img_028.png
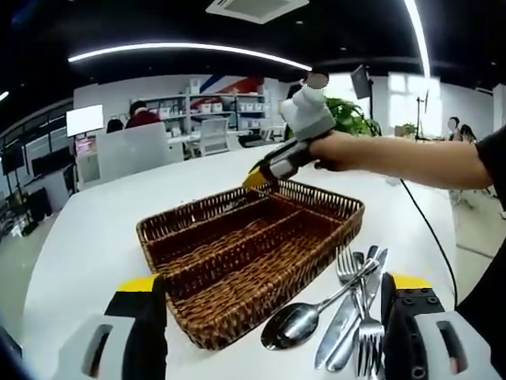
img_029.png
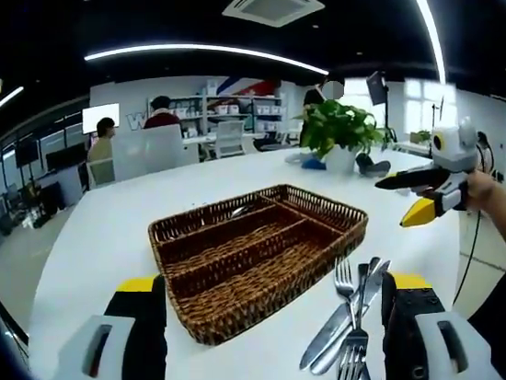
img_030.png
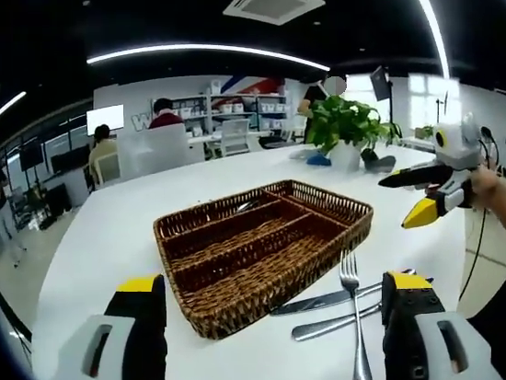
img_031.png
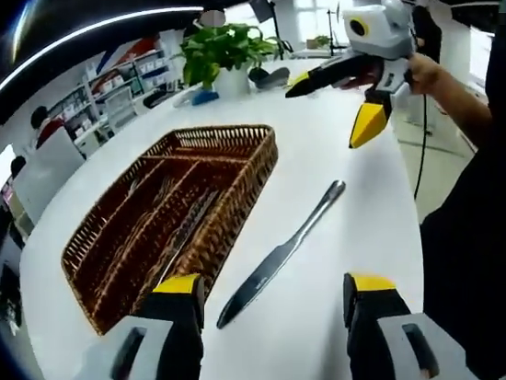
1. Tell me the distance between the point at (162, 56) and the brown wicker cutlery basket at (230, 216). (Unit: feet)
17.7 ft
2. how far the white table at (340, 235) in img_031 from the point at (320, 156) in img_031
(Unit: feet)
0.5 ft
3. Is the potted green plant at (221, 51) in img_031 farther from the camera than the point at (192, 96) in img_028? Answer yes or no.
no
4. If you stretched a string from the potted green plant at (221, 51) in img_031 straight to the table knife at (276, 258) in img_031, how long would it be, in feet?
2.0 ft
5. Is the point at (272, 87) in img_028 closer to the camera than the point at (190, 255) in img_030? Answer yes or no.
no
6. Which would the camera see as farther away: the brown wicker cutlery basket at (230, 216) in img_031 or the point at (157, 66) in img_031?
the point at (157, 66) in img_031
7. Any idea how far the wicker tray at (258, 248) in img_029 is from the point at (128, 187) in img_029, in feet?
2.5 ft
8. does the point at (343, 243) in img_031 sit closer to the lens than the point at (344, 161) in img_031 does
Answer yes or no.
yes
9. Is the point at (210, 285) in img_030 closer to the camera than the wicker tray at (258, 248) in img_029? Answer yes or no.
yes
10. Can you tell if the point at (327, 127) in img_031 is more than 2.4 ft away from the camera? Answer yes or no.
no
